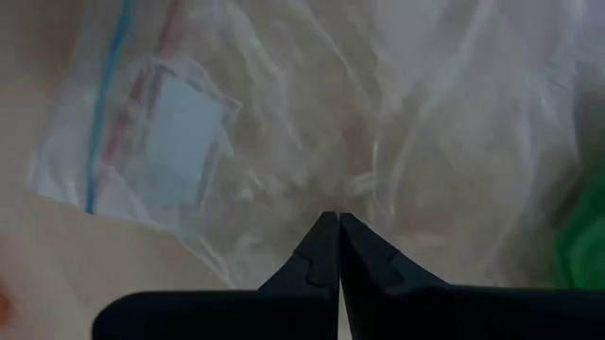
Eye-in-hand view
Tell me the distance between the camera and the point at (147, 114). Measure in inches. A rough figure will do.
5 inches.
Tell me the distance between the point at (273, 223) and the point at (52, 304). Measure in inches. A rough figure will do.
4 inches.
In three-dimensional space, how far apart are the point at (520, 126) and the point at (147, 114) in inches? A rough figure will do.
5 inches.
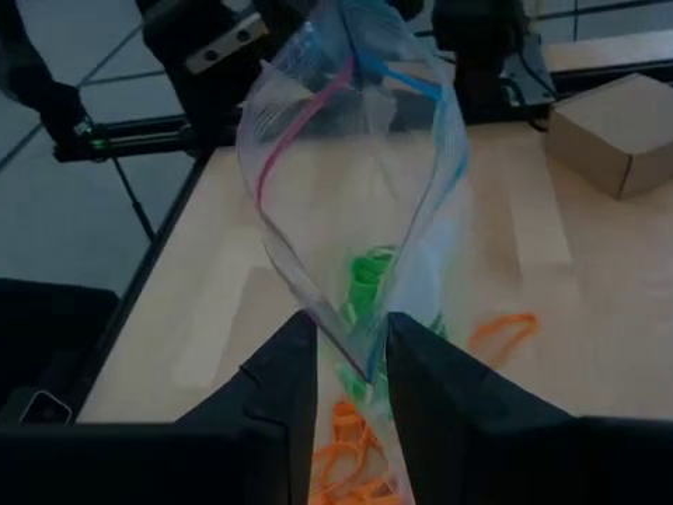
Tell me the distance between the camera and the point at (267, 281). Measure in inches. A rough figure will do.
18 inches.
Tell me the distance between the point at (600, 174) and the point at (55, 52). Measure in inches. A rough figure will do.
157 inches.
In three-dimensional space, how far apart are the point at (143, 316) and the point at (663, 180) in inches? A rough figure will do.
21 inches.
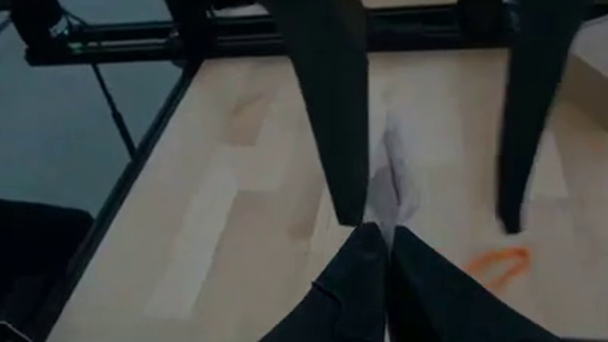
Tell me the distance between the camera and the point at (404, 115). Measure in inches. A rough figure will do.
20 inches.
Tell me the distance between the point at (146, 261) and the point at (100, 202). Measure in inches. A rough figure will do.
4 inches.
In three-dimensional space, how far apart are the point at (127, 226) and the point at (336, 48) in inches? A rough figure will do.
16 inches.
